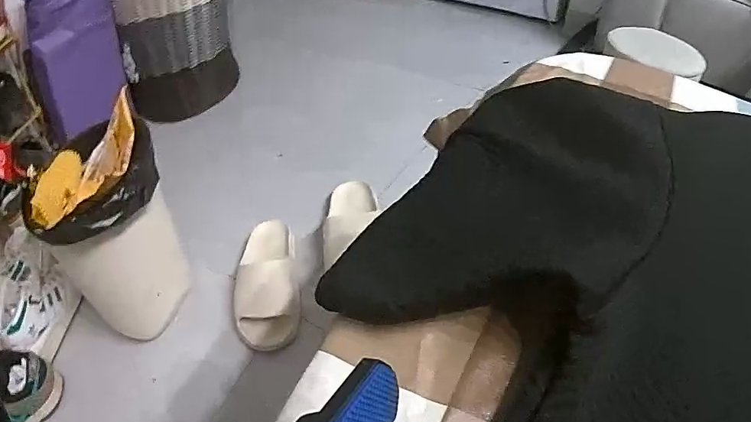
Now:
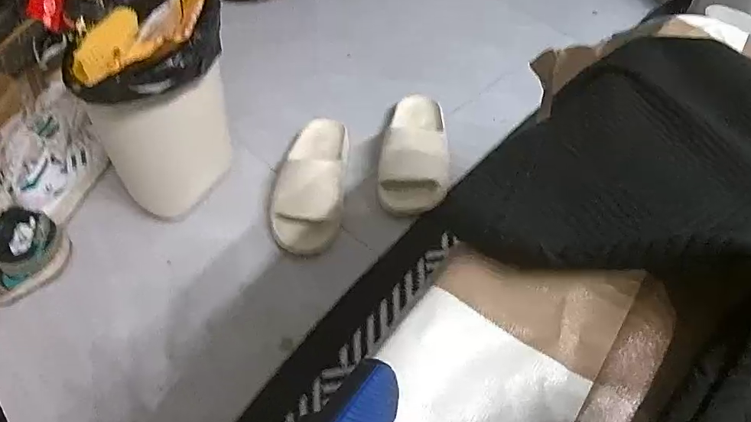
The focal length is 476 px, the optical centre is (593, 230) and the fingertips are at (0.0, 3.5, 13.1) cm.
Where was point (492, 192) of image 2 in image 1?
[353, 264]
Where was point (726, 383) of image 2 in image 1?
[556, 390]
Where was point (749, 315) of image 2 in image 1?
[566, 327]
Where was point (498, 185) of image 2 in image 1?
[358, 257]
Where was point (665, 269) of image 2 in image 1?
[506, 302]
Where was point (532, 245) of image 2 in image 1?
[381, 304]
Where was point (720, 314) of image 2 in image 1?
[548, 332]
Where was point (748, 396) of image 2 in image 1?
[588, 397]
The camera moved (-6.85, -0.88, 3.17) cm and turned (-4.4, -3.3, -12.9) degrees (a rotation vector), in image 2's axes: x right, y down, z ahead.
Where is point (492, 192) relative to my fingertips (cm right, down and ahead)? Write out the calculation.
Match in image 1: (353, 264)
Lens distortion: too large to triangulate
Depth by eye ≈ 19.7 cm
Right of the camera = (x − centre x) × depth / focal length = (492 − 593) × 19.7 / 476 = -4.2 cm
Down from the camera = (y − centre y) × depth / focal length = (192 − 230) × 19.7 / 476 = -1.6 cm
From the fingertips = (right, down, depth) − fingertips = (-4.2, -1.6, 19.7) − (0.0, 3.5, 13.1) = (-4.2, -5.1, 6.6) cm
Between the fingers? no
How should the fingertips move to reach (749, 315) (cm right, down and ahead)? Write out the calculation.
Match in image 1: (566, 327)
Lens distortion: small
Without the rotation = (566, 327) rotated by (4.4, 3.3, 12.9) degrees = (577, 284)
Disparity in x = 577 − 749 = -172 px
Pixels from centre = 577 − 593 = -16 px
Depth = (focal length × move right − pixels from centre × move ahead) / disparity = (476 × (-6.85) − (-16) × 3.17) / (-172) = (-3260.6 − (-50.72)) / (-172) = -3209.88 / (-172) = 18.7 cm
Right of the camera ≈ 6.4 cm
Down from the camera ≈ 3.5 cm
From the fingertips = (right, down, depth) − fingertips = (6.4, 3.5, 18.7) − (0.0, 3.5, 13.1) = (6.4, 0.0, 5.6) cm
Between the fingers? no
